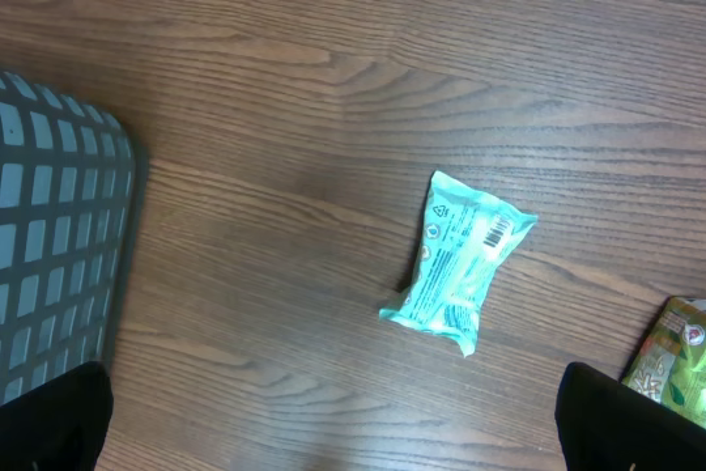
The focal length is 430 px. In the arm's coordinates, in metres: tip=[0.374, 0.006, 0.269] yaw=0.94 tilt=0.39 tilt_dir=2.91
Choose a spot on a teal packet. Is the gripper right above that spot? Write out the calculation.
Teal packet: at (476, 228)
Spot straight below the gripper: (375, 245)
Gap right in the picture: about 0.079 m
Gap up in the picture: about 0.019 m
Picture right, in the arm's axes = (cos(yaw), sin(yaw)) = (cos(0.94), sin(0.94)) = (0.590, 0.808)
Picture up, in the arm's axes = (-sin(yaw), cos(yaw)) = (-0.808, 0.590)
Move = gap right * picture right + gap up * picture up = 0.079 * (0.590, 0.808) + 0.019 * (-0.808, 0.590) = (0.031, 0.075) m
Target = tip + move = (0.374, 0.006) + (0.031, 0.075) = (0.405, 0.081) m
Length of the move = sqrt(0.031^2 + 0.075^2) = 0.081 m
Lined up (within 0.02 m)? 0.081 >= 0.02, so no
